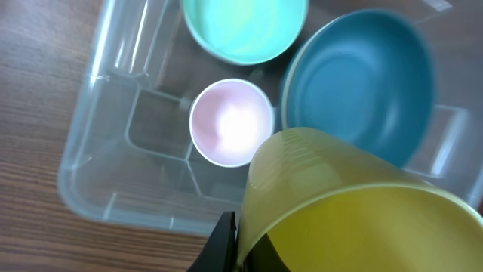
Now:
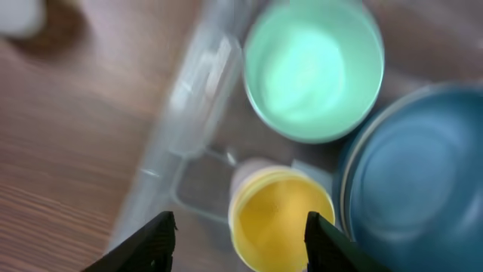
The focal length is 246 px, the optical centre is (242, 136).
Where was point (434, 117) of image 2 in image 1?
[356, 45]
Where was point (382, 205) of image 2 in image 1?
[320, 129]
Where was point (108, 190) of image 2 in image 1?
[55, 142]
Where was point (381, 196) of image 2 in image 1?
[319, 120]
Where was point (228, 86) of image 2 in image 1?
[170, 26]
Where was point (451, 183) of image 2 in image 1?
[373, 105]
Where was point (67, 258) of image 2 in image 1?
[18, 219]
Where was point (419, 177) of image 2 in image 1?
[348, 102]
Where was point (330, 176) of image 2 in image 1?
[276, 109]
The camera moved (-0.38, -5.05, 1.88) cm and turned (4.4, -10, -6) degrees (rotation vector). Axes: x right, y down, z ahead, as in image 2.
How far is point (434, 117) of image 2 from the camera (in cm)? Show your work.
Same point in image 1: (356, 45)
Lens distortion: small
Corrected for the turn = (356, 45) rotated by (-4.4, 10, 6) degrees = (419, 73)
Disparity in y = 73 - 117 = -44 px
Pixels from centre = 73 - 136 = -63 px
Depth = (focal length × move down - pixels from centre × move ahead) / disparity = (246 × (-5.05) - (-63) × 1.88) / (-44) = (-1242.3 - (-118.44)) / (-44) = -1123.86 / (-44) = 25.5 cm
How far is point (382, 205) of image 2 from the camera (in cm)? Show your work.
Same point in image 1: (320, 129)
Lens distortion: small
Corrected for the turn = (320, 129) rotated by (-4.4, 10, 6) degrees = (370, 159)
Disparity in y = 159 - 205 = -46 px
Pixels from centre = 159 - 136 = 23 px
Depth = (focal length × move down - pixels from centre × move ahead) / disparity = (246 × (-5.05) - 23 × 1.88) / (-46) = (-1242.3 - 43.24) / (-46) = -1285.54 / (-46) = 27.9 cm
